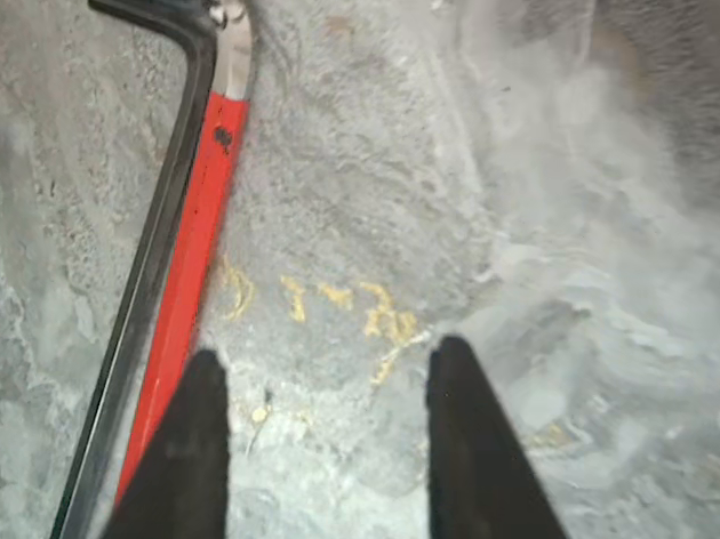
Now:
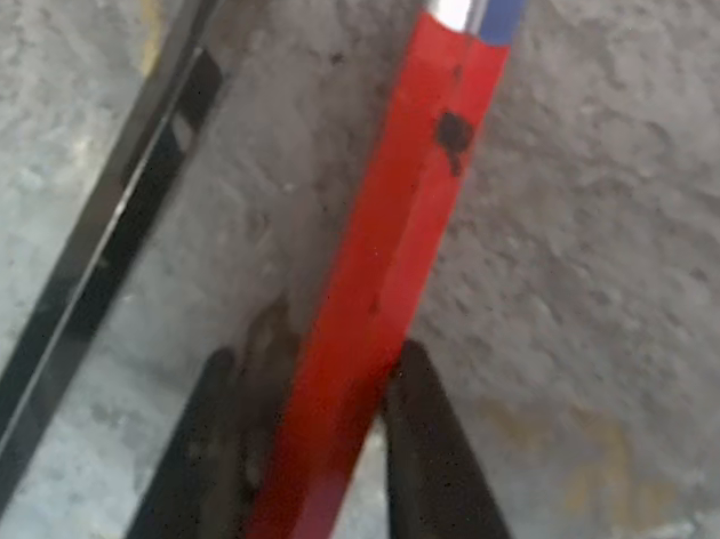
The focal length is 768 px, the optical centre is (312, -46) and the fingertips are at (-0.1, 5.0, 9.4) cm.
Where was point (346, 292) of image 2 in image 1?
[193, 226]
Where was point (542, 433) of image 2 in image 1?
[349, 296]
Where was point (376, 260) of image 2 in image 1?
[202, 207]
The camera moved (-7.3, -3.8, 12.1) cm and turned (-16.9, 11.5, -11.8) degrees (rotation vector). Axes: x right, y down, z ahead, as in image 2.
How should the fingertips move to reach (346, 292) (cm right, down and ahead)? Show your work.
Same point in image 1: (193, 226)
Lens distortion: small
Without the rotation = (193, 226) rotated by (16.9, -11.5, 11.8) degrees = (8, -48)
Disparity in y = -48 − 292 = -340 px
Pixels from centre = -48 − (-46) = -2 px
Depth = (focal length × move down − pixels from centre × move ahead) ÷ disparity = (768 × (-3.8) − (-2) × 12.1) ÷ (-340) = (-2918.4 − (-24.2)) ÷ (-340) = -2894.2 ÷ (-340) = 8.5 cm
Right of the camera ≈ 0.4 cm
Down from the camera ≈ 3.5 cm
From the fingertips = (right, down, depth) − fingertips = (0.4, 3.5, 8.5) − (-0.1, 5.0, 9.4) = (0.5, -1.5, -0.9) cm
Between the fingers? maybe
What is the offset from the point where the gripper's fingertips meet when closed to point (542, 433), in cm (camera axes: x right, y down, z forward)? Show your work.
Same point in image 1: (349, 296)
Lens distortion: small
Without the rotation = (349, 296) rotated by (16.9, -11.5, 11.8) degrees = (153, 39)
Disparity in y = 39 − 433 = -394 px
Pixels from centre = 39 − (-46) = 85 px
Depth = (focal length × move down − pixels from centre × move ahead) ÷ disparity = (768 × (-3.8) − 85 × 12.1) ÷ (-394) = (-2918.4 − 1028.5) ÷ (-394) = -3946.9 ÷ (-394) = 10.0 cm
Right of the camera ≈ 3.0 cm
Down from the camera ≈ 5.9 cm
From the fingertips = (right, down, depth) − fingertips = (3.0, 5.9, 10.0) − (-0.1, 5.0, 9.4) = (3.1, 0.9, 0.6) cm
Between the fingers? maybe
